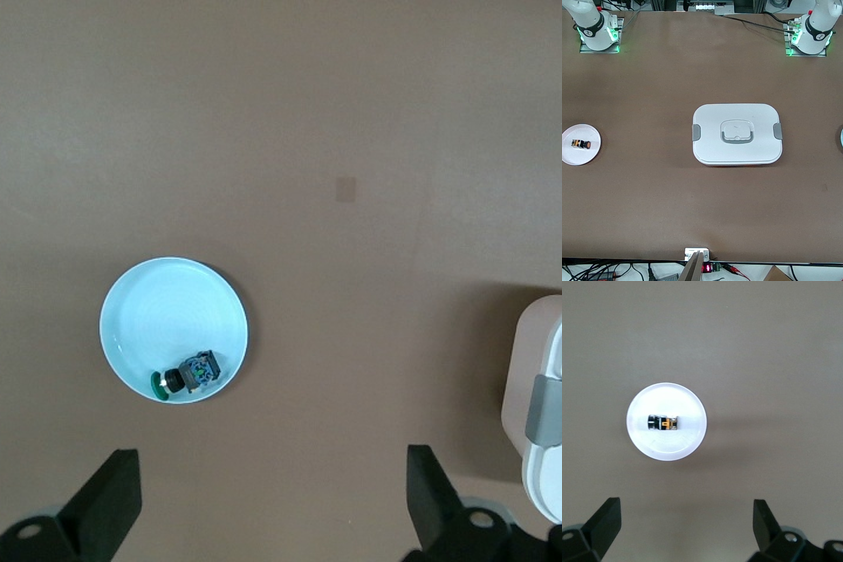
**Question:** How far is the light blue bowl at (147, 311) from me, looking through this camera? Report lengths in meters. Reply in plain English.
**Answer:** Close to 0.583 m.

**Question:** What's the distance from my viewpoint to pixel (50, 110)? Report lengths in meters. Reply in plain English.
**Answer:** Depth: 0.565 m.

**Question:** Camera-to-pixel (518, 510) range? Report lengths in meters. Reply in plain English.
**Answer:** It's roughly 0.567 m from the lens.

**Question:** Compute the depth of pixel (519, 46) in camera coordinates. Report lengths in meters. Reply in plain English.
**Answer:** About 0.500 m.

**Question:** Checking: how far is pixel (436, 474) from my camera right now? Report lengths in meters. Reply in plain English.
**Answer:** Its depth is about 0.123 m.

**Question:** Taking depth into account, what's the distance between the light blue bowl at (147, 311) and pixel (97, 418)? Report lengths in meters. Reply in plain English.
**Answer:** Approximately 0.165 m.

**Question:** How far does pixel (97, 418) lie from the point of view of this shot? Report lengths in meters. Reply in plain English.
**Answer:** Depth: 0.610 m.

